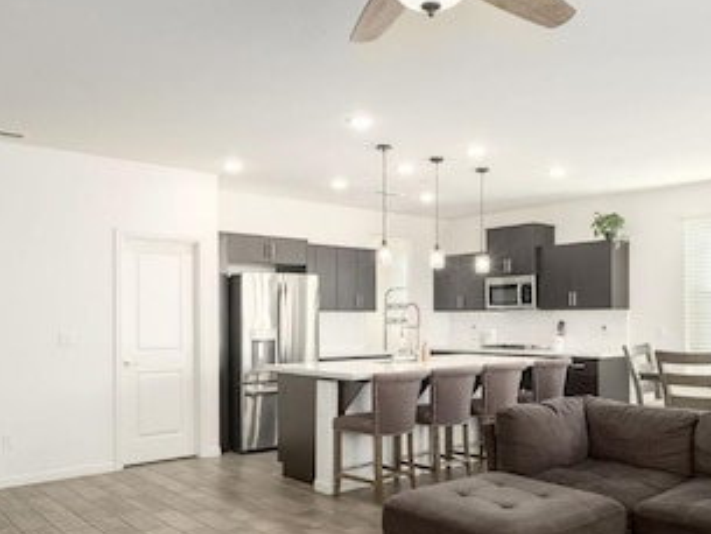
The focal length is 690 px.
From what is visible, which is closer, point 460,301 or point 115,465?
point 115,465

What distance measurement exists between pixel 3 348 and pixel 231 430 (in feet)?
6.93

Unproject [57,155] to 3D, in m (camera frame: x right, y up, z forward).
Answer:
(-2.35, 0.86, 5.87)

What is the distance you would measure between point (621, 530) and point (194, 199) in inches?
190

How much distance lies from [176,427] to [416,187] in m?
3.34

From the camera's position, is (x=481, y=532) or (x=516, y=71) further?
(x=516, y=71)

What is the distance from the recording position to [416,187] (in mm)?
7227

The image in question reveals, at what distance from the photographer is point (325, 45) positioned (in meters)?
3.58

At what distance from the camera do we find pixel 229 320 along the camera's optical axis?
681cm

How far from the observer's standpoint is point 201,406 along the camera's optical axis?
6453mm

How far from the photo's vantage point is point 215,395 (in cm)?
654

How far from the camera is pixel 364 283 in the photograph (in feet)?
27.1

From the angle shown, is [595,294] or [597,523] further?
[595,294]

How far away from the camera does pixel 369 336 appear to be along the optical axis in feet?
28.1

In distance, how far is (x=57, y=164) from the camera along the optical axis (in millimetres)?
5859

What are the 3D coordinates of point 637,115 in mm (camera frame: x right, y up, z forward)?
(1908, 1005, 4595)

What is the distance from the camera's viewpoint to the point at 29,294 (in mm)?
5650

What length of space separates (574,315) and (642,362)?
71.5 inches

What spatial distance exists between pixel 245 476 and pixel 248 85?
10.1 ft

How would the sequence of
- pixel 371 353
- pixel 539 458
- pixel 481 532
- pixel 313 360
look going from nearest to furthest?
1. pixel 481 532
2. pixel 539 458
3. pixel 313 360
4. pixel 371 353

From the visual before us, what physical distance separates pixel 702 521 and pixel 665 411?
0.90 m

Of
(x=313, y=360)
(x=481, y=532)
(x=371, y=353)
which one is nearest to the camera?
(x=481, y=532)

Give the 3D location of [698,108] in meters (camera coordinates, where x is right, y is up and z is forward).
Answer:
(2.24, 1.02, 4.41)
